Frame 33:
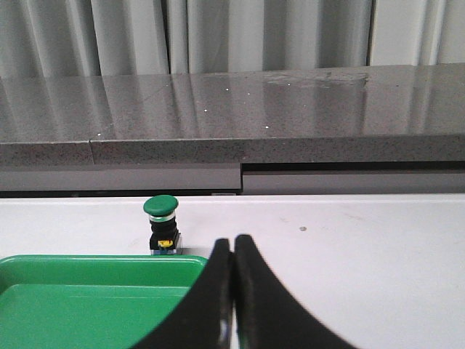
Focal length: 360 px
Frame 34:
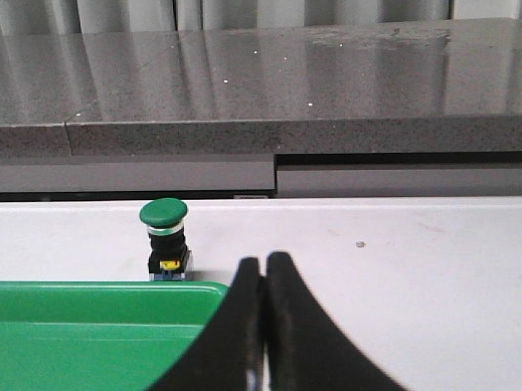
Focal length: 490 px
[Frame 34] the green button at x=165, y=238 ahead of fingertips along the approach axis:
24.8 cm
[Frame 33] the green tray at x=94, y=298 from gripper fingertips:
31.3 cm
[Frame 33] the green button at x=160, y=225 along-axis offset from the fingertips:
24.7 cm
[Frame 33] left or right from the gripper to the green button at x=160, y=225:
left
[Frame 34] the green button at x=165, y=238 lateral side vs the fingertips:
left
